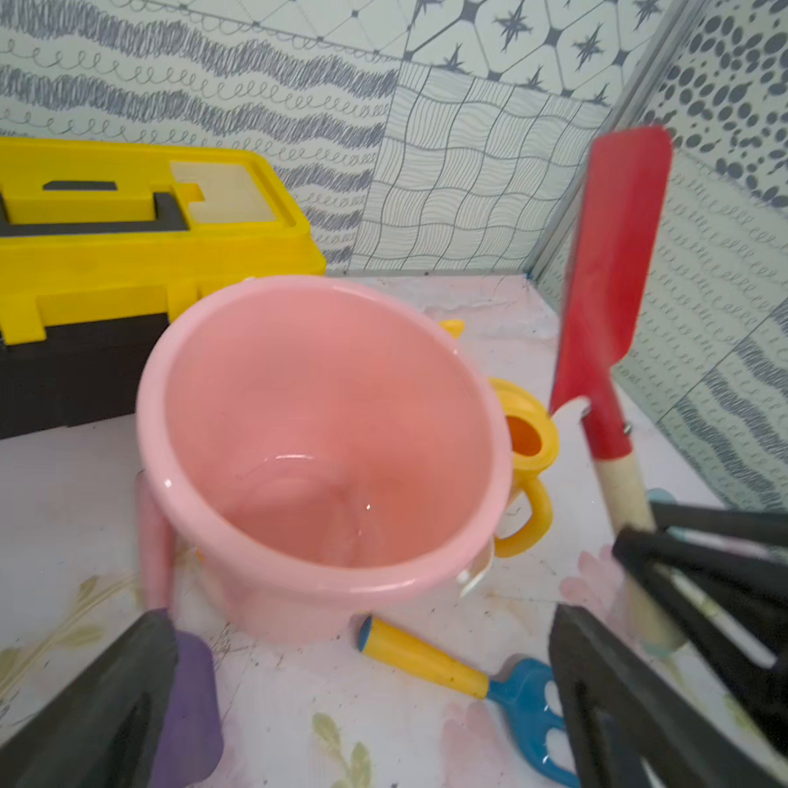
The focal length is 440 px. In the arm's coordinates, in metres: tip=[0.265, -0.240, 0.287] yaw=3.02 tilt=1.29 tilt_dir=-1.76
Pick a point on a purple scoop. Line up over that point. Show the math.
Purple scoop: at (190, 710)
Spot straight below the gripper: below the image
Error right in the image ≈ -0.050 m
Error up in the image ≈ 0.039 m
Image right, in the arm's axes = (cos(yaw), sin(yaw)) = (cos(3.02), sin(3.02)) = (-0.993, 0.121)
Image up, in the arm's axes = (-sin(yaw), cos(yaw)) = (-0.121, -0.993)
Move = error right × image right + error up × image up = -0.050 × (-0.993, 0.121) + 0.039 × (-0.121, -0.993) = (0.045, -0.045) m
Target = tip + move = (0.265, -0.240) + (0.045, -0.045) = (0.310, -0.285) m
Distance to move = √(0.045² + (-0.045)²) = 0.064 m
Already lined up (within 0.02 m)? 0.064 ≥ 0.02, so no
